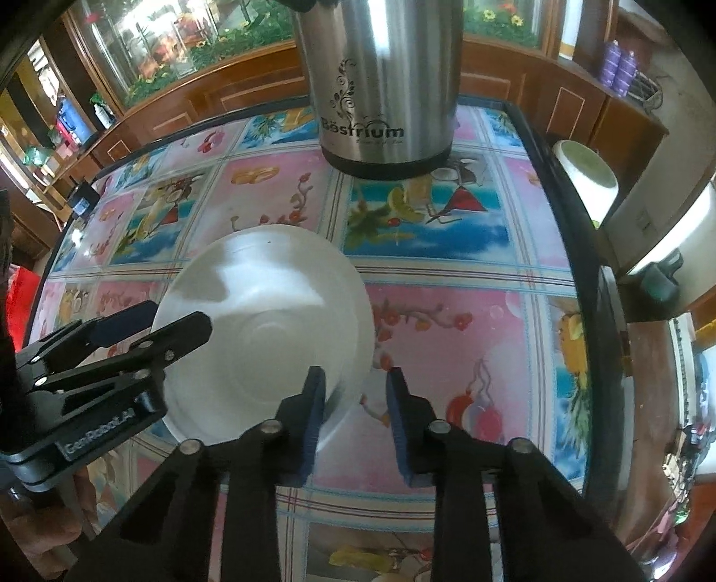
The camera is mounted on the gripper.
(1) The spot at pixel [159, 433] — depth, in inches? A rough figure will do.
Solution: 6 inches
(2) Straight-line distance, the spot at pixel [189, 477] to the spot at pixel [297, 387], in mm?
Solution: 104 millimetres
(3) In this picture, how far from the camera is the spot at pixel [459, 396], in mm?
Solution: 142 millimetres
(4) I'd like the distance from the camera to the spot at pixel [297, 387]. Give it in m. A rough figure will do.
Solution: 0.16 metres
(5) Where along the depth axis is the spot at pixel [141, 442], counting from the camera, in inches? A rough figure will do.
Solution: 6 inches
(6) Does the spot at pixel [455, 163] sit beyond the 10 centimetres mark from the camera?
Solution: yes
